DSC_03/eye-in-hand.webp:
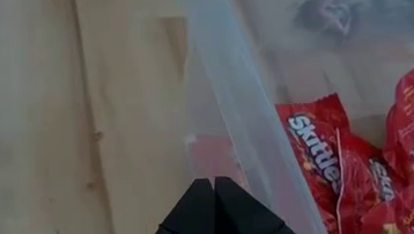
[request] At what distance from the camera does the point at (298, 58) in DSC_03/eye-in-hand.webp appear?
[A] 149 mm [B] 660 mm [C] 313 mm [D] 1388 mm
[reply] C
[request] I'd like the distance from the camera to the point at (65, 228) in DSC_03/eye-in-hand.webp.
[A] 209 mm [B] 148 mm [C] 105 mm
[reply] A
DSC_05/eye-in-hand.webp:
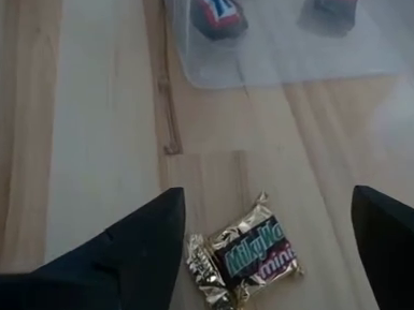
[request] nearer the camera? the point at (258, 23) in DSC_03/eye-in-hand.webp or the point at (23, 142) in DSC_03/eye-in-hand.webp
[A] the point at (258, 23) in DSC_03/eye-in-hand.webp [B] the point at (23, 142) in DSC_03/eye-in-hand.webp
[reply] B
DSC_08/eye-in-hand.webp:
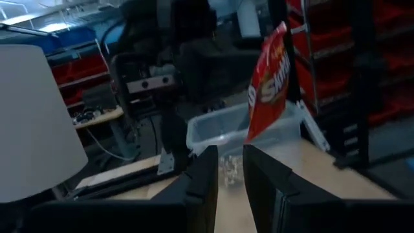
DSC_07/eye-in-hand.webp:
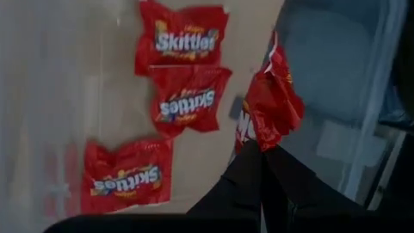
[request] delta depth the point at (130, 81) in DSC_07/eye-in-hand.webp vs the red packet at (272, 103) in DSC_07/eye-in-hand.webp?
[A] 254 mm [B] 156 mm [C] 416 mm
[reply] B
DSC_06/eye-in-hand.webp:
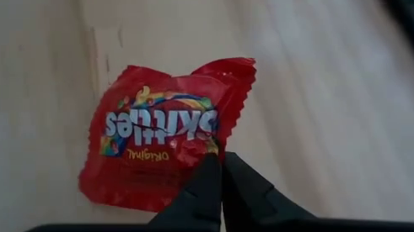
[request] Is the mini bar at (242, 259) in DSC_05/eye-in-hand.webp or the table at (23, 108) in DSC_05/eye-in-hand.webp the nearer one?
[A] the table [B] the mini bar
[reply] B
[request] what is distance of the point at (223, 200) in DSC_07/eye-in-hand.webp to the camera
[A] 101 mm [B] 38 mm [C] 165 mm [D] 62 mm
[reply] D
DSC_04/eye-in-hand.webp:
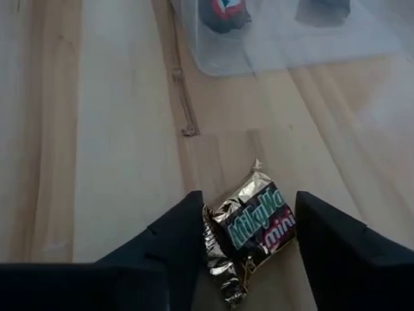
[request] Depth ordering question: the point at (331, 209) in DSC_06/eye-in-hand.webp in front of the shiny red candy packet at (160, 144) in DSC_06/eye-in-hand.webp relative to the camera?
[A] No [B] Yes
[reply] A
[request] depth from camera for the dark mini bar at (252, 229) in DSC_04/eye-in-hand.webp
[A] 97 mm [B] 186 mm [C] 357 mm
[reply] A
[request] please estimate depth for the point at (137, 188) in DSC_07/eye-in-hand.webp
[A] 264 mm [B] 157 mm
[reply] A
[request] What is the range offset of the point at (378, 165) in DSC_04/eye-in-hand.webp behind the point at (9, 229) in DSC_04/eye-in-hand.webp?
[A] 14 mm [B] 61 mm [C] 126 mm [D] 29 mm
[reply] D
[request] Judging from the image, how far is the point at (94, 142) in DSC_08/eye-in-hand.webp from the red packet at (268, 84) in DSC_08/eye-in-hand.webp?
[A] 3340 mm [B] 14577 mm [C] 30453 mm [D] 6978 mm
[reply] A
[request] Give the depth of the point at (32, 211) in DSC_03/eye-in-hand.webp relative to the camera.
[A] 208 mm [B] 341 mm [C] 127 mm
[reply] A
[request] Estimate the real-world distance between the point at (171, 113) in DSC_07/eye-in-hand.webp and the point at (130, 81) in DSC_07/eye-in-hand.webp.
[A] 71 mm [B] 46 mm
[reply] B
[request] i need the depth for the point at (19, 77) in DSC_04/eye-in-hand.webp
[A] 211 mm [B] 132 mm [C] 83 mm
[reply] B
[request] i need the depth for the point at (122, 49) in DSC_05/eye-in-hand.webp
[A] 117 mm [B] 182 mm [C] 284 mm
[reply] B
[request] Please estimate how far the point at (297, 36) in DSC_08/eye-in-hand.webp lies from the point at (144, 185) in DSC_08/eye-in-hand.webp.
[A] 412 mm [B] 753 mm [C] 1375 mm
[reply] C
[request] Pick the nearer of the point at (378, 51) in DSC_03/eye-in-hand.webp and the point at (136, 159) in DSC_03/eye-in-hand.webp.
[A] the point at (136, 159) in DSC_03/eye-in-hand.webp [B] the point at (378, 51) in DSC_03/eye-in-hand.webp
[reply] A
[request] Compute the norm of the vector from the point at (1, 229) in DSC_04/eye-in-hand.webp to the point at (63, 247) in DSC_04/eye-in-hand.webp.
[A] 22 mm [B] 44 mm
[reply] A
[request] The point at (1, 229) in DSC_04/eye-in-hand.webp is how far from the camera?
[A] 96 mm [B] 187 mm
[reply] A
